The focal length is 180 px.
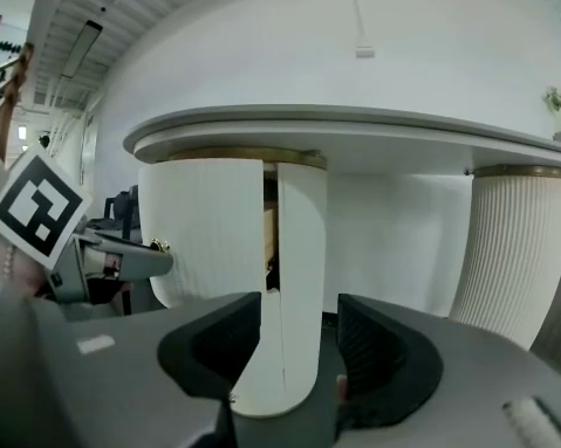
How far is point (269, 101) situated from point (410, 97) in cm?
63.3

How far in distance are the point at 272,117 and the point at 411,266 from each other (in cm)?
77.8

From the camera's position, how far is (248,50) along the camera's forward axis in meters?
0.713

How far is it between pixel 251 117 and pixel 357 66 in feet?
2.558

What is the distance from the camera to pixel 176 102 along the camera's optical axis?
943 mm

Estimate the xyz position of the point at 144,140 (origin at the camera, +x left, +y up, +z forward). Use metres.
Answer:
(0.198, 0.115, 0.206)

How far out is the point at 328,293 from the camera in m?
0.772

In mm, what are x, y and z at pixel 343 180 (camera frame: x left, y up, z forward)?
(-255, 174, 669)

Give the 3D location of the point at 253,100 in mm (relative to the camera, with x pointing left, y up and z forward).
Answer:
(144, 611, 753)

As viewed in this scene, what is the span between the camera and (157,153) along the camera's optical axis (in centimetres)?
26.4

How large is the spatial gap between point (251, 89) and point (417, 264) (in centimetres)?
113.7

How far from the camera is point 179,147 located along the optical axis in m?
0.238

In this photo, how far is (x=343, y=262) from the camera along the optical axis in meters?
0.726

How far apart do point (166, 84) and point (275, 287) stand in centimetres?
155.0

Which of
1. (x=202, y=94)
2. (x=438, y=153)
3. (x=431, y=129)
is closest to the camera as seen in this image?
(x=431, y=129)

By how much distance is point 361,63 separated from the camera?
0.548 metres

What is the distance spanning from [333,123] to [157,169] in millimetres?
224

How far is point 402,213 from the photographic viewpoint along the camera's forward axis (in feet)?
1.989

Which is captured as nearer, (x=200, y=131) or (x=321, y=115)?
(x=321, y=115)

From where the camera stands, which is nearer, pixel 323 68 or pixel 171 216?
pixel 171 216

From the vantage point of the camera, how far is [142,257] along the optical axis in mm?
160

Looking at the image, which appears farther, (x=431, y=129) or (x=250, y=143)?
(x=250, y=143)

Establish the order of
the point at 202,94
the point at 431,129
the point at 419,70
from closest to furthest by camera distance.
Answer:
the point at 431,129 < the point at 419,70 < the point at 202,94
